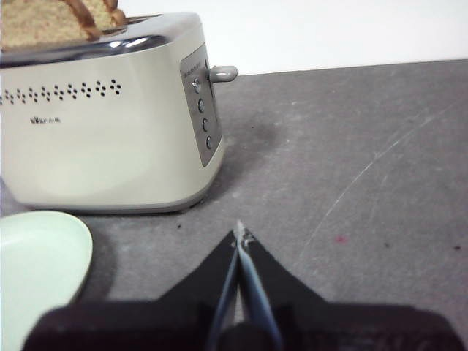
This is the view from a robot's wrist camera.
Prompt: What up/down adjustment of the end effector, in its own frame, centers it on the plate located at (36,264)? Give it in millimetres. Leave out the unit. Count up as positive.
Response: -122

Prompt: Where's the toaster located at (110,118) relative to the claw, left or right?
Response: left

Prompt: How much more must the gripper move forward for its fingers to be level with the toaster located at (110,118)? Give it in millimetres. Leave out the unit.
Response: 175

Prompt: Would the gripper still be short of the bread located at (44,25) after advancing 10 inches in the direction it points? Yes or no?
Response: no

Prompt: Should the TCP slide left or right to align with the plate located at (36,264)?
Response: left

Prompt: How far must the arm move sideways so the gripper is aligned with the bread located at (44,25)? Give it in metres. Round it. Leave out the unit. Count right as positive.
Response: -0.17

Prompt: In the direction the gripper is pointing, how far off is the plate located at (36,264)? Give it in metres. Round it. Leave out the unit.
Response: 0.15

